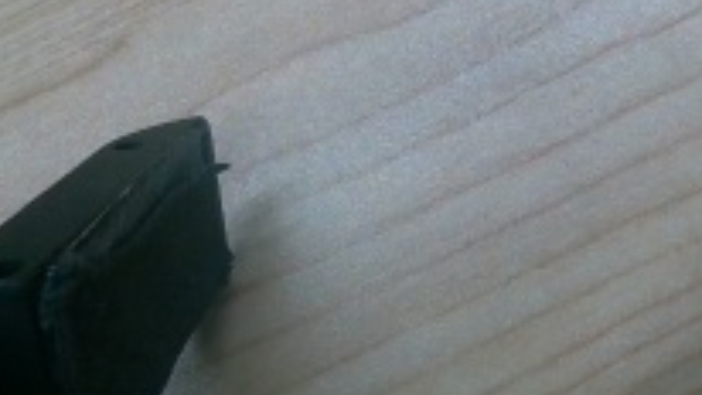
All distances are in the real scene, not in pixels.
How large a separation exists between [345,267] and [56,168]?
0.044 meters

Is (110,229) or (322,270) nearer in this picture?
(110,229)

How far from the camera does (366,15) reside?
0.112 meters

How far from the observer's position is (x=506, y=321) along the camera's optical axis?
9.6 cm

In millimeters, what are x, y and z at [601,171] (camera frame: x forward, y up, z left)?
(99, 4, -35)

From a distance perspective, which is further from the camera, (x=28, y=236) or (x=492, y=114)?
(x=492, y=114)

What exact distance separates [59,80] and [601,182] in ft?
0.263

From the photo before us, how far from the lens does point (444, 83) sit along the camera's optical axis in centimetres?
10.7

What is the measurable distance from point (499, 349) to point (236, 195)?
0.137 ft

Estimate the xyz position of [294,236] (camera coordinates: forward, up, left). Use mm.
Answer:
(104, -5, 7)

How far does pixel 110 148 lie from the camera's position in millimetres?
87

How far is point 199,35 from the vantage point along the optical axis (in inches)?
4.54

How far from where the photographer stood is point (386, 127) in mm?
106

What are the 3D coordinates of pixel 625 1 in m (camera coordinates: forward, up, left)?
(0.106, 0.030, -0.041)

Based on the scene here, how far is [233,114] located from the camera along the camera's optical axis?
0.111 metres

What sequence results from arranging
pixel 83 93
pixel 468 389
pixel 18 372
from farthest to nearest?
pixel 83 93, pixel 468 389, pixel 18 372

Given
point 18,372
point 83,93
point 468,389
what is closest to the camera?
point 18,372

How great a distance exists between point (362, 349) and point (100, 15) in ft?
0.212

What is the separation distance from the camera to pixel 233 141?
4.33 inches

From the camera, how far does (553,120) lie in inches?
4.04

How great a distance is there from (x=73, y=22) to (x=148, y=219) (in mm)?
54

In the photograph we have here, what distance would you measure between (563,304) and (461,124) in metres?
0.029
